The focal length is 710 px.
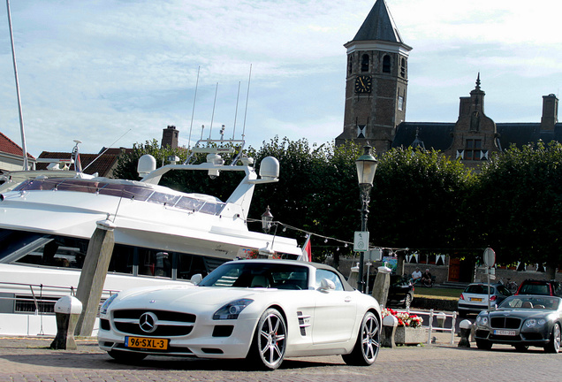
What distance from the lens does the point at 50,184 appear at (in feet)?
63.4

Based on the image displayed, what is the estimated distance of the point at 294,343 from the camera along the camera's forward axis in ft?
28.1

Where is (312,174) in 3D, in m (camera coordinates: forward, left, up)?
(45.69, -2.01, 1.05)

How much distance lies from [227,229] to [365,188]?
5316 mm

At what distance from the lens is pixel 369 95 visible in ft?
251

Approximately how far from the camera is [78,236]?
16.7 metres

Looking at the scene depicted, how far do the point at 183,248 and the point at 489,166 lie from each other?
29.0 meters

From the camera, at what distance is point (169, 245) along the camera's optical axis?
1870 centimetres

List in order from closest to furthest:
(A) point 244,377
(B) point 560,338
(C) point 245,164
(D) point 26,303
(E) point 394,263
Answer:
(A) point 244,377 → (D) point 26,303 → (B) point 560,338 → (C) point 245,164 → (E) point 394,263

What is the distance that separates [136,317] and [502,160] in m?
38.6

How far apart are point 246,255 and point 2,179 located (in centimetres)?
803

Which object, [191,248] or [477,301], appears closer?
[191,248]

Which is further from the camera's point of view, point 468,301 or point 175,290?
point 468,301

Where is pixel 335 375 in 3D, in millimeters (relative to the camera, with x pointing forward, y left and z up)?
(8500, -647, -2192)

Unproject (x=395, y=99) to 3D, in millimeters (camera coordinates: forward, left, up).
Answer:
(76750, -12295, 9826)

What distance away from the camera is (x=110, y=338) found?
7.89 meters

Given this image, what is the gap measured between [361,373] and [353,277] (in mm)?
16089

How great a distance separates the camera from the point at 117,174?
50219 millimetres

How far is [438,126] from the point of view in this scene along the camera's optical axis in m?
75.2

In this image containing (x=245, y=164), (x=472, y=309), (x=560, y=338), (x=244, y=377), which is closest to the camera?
(x=244, y=377)

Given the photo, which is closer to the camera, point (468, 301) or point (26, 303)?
point (26, 303)

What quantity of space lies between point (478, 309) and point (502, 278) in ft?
97.3

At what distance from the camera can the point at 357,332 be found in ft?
32.9
